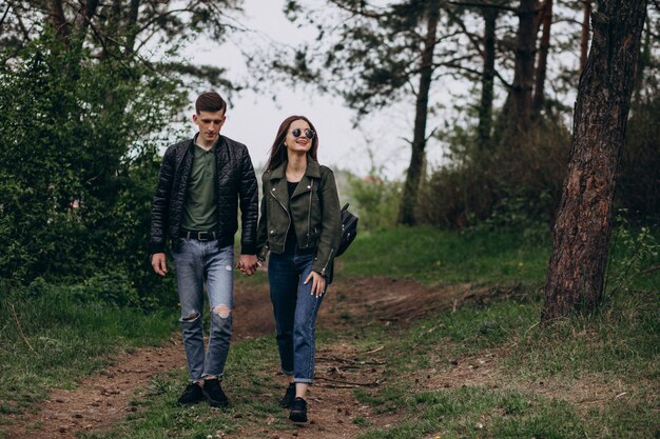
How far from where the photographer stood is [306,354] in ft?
20.5

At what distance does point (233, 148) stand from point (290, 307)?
1332 mm

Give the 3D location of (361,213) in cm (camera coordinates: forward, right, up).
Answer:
(3145, 117, 24)

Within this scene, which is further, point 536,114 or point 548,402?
point 536,114

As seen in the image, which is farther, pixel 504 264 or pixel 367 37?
pixel 367 37

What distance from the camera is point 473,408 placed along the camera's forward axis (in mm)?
6160

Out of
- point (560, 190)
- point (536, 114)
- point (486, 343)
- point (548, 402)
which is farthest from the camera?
point (536, 114)

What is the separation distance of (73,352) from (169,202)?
8.77 feet

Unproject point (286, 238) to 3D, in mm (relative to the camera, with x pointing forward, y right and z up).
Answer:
(6305, -331, -144)

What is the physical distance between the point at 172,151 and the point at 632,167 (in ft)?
28.8

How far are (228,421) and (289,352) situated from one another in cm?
79

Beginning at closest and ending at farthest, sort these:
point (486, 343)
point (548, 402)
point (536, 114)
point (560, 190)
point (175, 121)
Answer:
point (548, 402) < point (486, 343) < point (175, 121) < point (560, 190) < point (536, 114)

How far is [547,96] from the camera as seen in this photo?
2452cm

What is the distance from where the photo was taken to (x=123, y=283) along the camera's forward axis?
35.0ft

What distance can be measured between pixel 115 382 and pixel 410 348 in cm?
343

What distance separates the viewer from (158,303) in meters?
11.4

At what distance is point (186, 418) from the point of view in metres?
6.15

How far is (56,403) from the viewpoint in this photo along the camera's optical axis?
6836 mm

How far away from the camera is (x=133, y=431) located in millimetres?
6004

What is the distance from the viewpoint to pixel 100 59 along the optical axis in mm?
11938

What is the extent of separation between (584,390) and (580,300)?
2049 mm

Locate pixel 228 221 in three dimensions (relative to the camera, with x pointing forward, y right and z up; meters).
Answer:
(6.47, -0.79, -0.02)

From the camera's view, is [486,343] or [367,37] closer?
[486,343]
